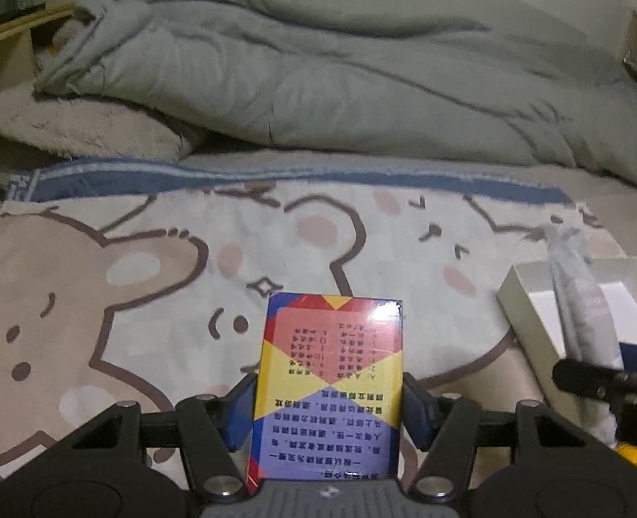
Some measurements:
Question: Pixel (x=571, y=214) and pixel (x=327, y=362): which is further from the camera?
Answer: Pixel (x=571, y=214) is the more distant one.

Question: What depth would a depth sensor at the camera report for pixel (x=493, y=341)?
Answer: Roughly 33.3 centimeters.

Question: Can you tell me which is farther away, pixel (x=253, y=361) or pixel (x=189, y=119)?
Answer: That would be pixel (x=189, y=119).

